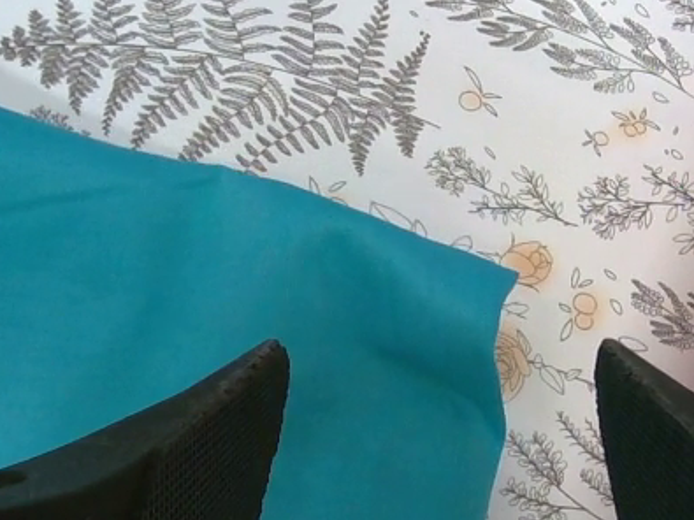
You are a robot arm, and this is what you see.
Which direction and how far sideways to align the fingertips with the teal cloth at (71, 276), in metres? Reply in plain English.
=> The left/right displacement of the teal cloth at (71, 276) relative to the tool tip is 0.120 metres to the left.
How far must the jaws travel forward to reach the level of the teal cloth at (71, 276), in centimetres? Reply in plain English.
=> Counting only the direction the gripper points, the teal cloth at (71, 276) is ahead of the jaw tips by 5.9 centimetres.
